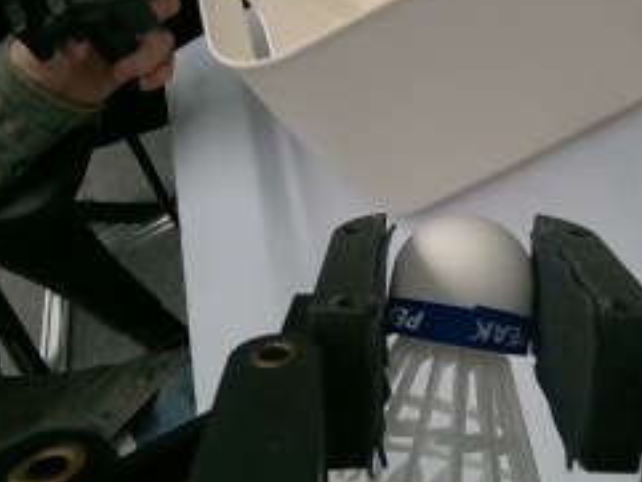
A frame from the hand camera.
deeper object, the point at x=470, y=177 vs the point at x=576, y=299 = the point at x=470, y=177
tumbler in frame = no
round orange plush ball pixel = round orange plush ball not found
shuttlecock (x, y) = x=459, y=299
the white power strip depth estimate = no white power strip in view
